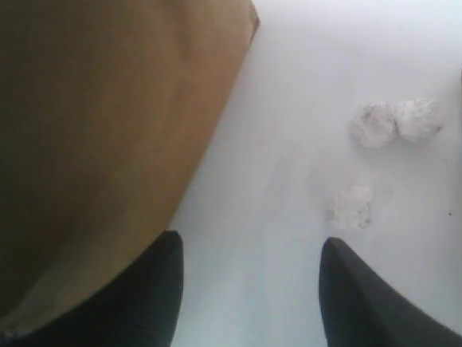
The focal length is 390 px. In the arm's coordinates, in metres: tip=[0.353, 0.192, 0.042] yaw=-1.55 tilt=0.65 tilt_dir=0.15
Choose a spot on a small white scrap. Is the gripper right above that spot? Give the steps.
Small white scrap: pixel (351, 203)
Going straight down, the gripper lands at: (258, 273)
Error right in the picture: about 0.037 m
Error up in the picture: about 0.026 m
Picture right, in the arm's axes = (cos(yaw), sin(yaw)) = (cos(-1.55), sin(-1.55)) = (0.021, -1.000)
Picture up, in the arm's axes = (-sin(yaw), cos(yaw)) = (1.000, 0.021)
Move = error right * picture right + error up * picture up = 0.037 * (0.021, -1.000) + 0.026 * (1.000, 0.021) = (0.027, -0.036) m
Target = tip + move = (0.353, 0.192) + (0.027, -0.036) = (0.380, 0.156) m
Length of the move = sqrt(0.027^2 + (-0.036)^2) = 0.045 m
Lined up (within 0.02 m)? 0.045 >= 0.02, so no
